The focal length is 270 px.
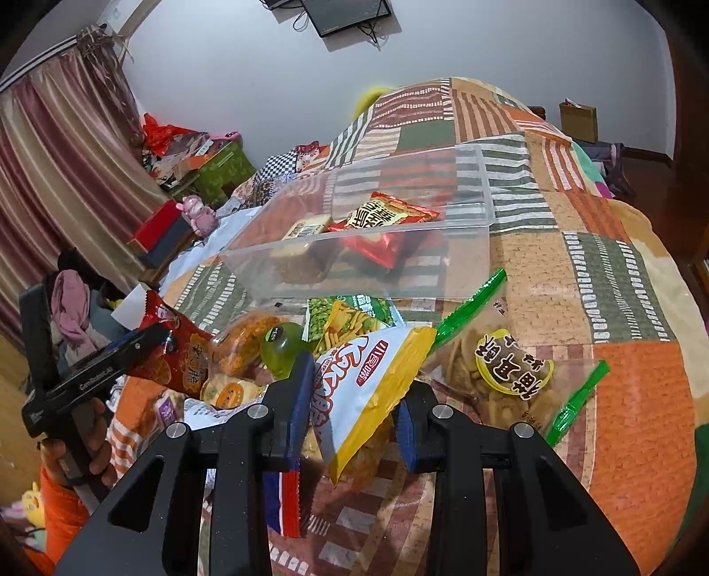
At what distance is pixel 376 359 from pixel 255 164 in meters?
2.04

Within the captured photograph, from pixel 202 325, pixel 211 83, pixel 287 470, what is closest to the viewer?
pixel 287 470

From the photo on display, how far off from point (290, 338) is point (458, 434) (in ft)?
0.50

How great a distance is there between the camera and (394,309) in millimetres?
224

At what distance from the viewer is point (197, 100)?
1.35m

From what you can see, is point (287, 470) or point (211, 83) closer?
point (287, 470)

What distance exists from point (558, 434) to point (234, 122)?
2068 millimetres

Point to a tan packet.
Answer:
(306, 228)

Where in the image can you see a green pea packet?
[318, 317]

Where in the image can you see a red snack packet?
(390, 217)

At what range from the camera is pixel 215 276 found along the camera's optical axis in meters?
0.40

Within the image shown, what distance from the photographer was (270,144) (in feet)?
5.29

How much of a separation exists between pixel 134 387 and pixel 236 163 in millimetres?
1697

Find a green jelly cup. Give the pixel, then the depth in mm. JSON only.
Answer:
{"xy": [284, 350], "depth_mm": 196}

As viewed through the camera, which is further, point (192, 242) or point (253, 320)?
point (192, 242)

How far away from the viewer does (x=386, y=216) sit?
0.876ft

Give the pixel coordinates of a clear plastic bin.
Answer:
(465, 231)

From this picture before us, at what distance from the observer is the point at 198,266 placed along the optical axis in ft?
1.48

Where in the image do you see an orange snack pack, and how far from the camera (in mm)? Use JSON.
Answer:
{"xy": [248, 337], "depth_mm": 228}

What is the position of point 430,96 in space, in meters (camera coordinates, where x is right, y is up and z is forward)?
(0.193, 0.449, 0.483)

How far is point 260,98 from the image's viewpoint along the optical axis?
4.397ft

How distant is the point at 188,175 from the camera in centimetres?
134.9

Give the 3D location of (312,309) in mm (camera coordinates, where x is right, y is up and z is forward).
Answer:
(-28, -12, 228)
